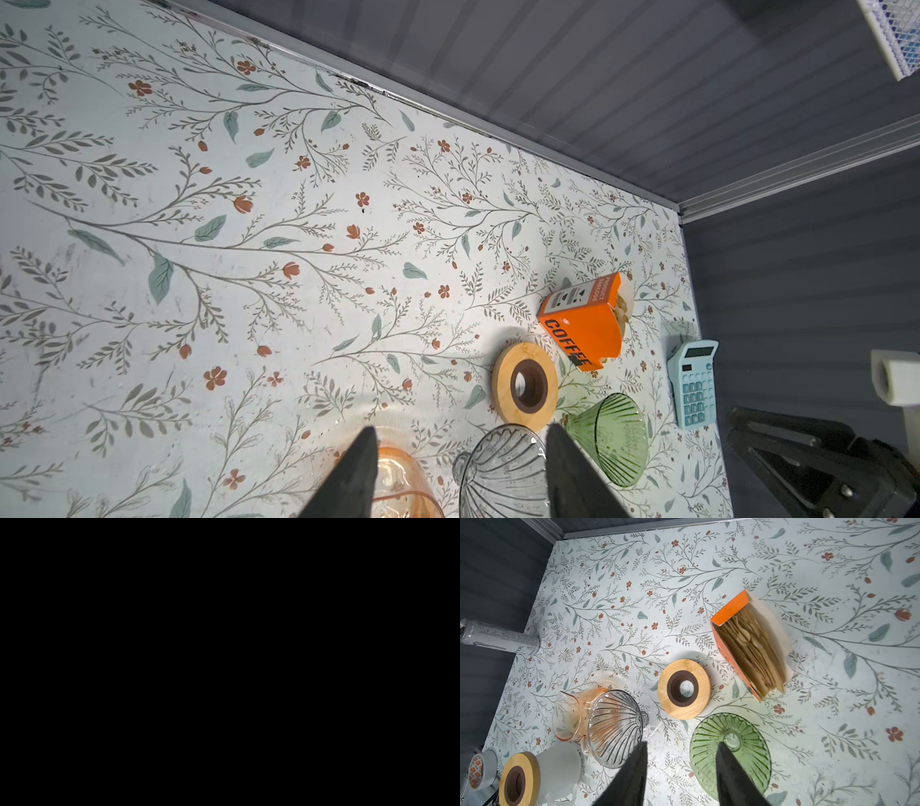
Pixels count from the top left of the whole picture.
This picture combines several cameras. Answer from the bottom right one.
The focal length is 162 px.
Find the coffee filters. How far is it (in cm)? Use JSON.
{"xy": [751, 648], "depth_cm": 19.2}
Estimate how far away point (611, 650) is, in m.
0.397
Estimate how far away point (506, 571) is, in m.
0.516
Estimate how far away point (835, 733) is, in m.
0.224
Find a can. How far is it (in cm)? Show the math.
Location: (497, 637)
Endpoints: (496, 649), (500, 627)
Apparent size = √((500 - 496)² + (649 - 627)²) = 22 px
Real size ≈ 5.5 cm
Depth = focal length × real size / apparent size = 162 × 5.5 / 22 = 40.5 cm
